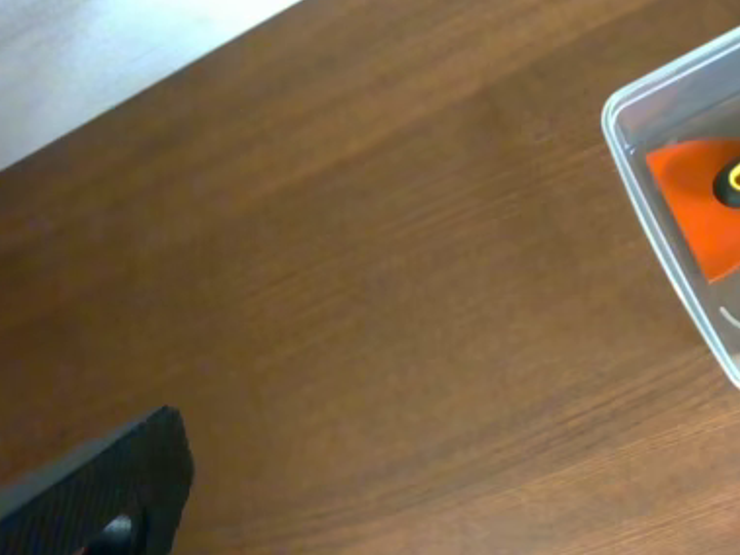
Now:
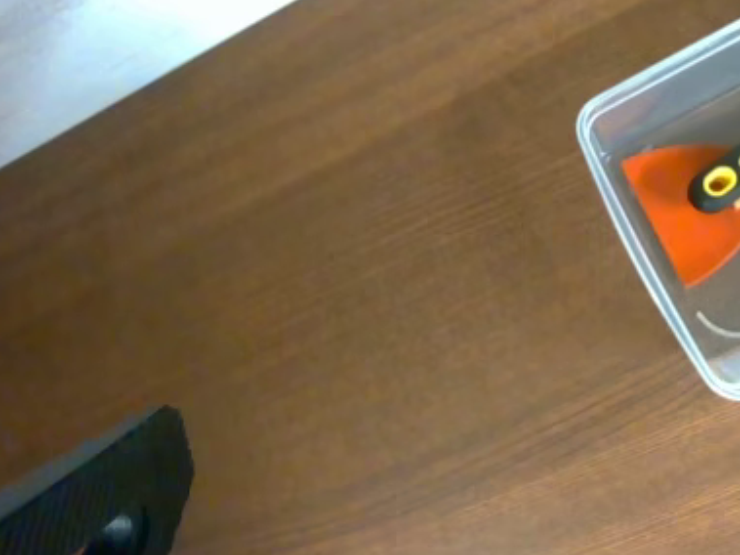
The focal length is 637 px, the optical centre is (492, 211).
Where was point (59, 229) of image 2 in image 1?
[86, 215]
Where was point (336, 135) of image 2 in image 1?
[359, 125]
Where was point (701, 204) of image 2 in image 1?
[727, 198]
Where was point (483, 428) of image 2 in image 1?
[502, 420]
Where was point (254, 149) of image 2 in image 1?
[278, 138]
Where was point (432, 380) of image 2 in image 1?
[452, 370]
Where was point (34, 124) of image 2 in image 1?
[62, 111]
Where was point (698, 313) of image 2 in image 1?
[721, 308]
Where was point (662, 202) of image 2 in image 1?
[687, 196]
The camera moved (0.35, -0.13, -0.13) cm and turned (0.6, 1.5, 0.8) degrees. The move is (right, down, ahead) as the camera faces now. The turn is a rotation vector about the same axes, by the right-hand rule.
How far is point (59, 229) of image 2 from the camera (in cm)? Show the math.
Same point in image 1: (86, 215)
Lens distortion: small
Corrected for the turn = (86, 215) rotated by (-0.6, -1.5, -0.8) degrees = (62, 228)
Parallax in x = 62 − 59 = 3 px, too small to triangulate
Estimated depth ≈ 56.1 cm
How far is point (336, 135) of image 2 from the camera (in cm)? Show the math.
Same point in image 1: (359, 125)
Lens distortion: small
Corrected for the turn = (359, 125) rotated by (-0.6, -1.5, -0.8) degrees = (341, 133)
Parallax in x = 341 − 336 = 5 px, too small to triangulate
Estimated depth ≈ 51.4 cm
